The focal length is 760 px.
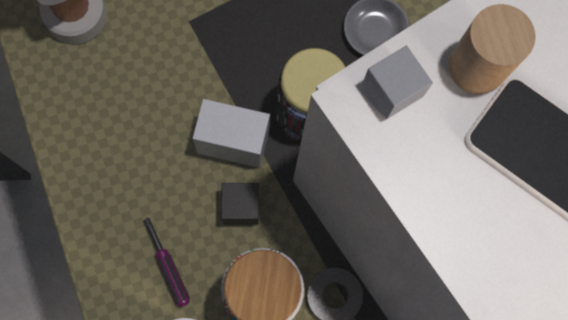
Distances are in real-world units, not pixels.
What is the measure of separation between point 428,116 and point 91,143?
1.675 feet

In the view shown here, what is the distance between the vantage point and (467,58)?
1.957 ft

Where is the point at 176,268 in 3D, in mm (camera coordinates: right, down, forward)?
(-133, 135, 946)

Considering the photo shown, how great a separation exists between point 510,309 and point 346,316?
1.149 feet

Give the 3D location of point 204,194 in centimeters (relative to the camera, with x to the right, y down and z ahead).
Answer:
(-10.2, 4.4, 97.8)

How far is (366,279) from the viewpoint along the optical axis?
3.020 feet

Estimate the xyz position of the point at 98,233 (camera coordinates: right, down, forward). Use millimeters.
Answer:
(-235, 93, 962)

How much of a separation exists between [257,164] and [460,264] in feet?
1.348

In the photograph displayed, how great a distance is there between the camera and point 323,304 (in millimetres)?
932

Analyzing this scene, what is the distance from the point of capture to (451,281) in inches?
23.84

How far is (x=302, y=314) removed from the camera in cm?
94.7

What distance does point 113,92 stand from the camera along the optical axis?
100.5cm

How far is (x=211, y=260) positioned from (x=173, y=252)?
0.159 feet

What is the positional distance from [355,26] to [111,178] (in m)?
0.380

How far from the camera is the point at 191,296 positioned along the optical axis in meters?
0.948

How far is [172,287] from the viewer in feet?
3.060

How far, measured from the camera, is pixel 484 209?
2.034ft
